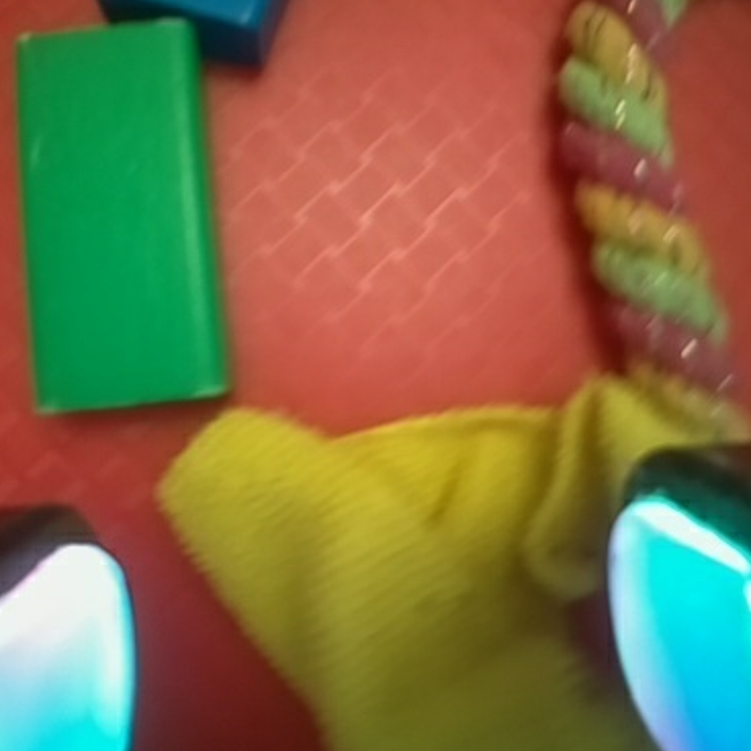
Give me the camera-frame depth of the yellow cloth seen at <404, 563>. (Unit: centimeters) ~9.1 cm
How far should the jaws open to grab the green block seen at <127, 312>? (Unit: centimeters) ~2.8 cm
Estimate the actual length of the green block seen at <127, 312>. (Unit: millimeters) ~58 mm
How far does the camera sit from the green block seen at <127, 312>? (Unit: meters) ~0.099 m
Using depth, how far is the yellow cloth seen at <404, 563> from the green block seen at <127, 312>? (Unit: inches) ~2.1 in
